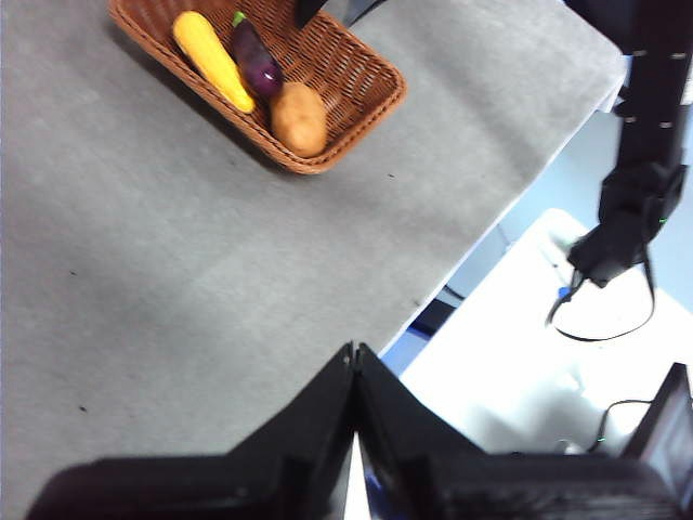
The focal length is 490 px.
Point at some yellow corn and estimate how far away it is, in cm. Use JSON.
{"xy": [213, 59], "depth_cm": 52.2}
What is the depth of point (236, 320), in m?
0.465
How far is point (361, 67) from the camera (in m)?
0.591
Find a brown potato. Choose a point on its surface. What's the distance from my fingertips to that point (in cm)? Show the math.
Where the fingertips would meet: at (354, 359), depth ≈ 13.3 cm
Brown potato: at (299, 119), depth ≈ 51.3 cm
Forward = object depth − fingertip depth = 51.3 − 13.3 = 38.0 cm
Right of the fingertips ≈ -5.7 cm
Down from the fingertips ≈ -17.4 cm
Straight-line distance = √(forward² + right² + down²) = √(38.0² + (-5.7)² + (-17.4)²) = 42.2 cm
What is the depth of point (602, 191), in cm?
50.3
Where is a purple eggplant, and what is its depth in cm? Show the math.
Location: (257, 61)
Edge pixels: (240, 70), (268, 51)
Size in the image = √((268 − 240)² + (70 − 51)²) = 34 px
Physical size ≈ 3.7 cm
Distance from the camera = focal length × physical size / size in the image = 490 × 3.7 / 34 = 53.3 cm
